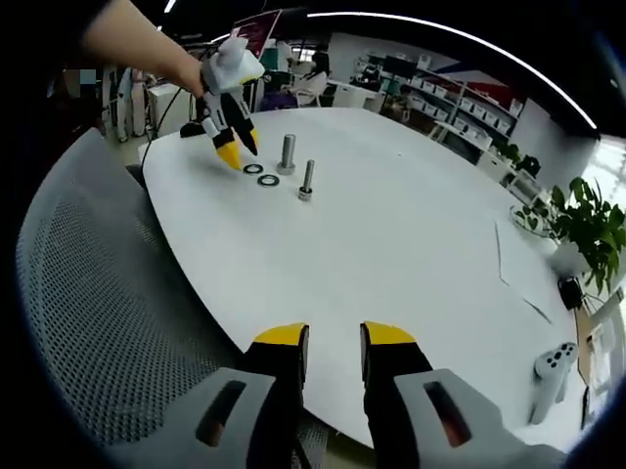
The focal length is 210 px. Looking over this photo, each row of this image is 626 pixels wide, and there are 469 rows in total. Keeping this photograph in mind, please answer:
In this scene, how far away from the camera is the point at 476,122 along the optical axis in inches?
127.49

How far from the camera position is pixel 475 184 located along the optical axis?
0.60 meters

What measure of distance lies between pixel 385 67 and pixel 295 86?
2.15 m

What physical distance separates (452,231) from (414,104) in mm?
5276

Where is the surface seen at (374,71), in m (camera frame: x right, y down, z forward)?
(1.111, -3.776, 3.661)

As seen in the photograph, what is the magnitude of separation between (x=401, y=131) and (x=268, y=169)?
757mm

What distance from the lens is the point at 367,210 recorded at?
0.32 meters

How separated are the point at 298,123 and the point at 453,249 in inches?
21.83

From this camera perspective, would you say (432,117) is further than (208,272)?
Yes

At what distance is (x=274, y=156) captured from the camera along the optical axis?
0.39 meters

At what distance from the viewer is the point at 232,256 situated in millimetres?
207

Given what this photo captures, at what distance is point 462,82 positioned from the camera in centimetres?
303.2

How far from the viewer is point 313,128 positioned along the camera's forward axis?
56.7cm

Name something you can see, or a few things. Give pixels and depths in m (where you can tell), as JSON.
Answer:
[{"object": "grey mesh chair", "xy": [97, 292]}, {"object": "stud", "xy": [287, 154], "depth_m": 0.321}, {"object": "washers", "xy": [268, 180], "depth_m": 0.320}]

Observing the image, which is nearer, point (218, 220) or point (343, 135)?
point (218, 220)

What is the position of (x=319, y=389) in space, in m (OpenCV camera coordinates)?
(-0.006, 0.128, 0.132)

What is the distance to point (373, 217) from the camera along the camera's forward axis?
0.31m

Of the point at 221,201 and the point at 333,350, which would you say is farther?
the point at 221,201
